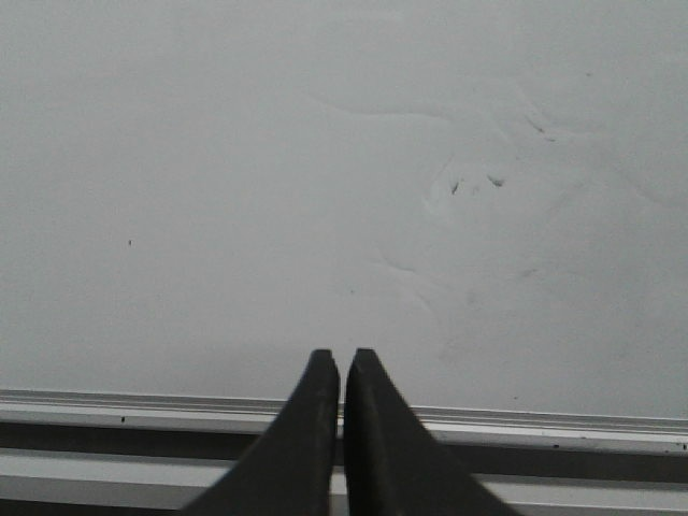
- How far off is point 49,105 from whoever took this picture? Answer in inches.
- 9.1 inches
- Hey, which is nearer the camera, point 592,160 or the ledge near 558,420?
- point 592,160
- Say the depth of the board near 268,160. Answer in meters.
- 0.230 meters
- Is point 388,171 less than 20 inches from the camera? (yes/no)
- yes
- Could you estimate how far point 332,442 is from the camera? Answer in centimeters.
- 8.0 centimeters
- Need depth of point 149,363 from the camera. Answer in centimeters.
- 25.9 centimeters
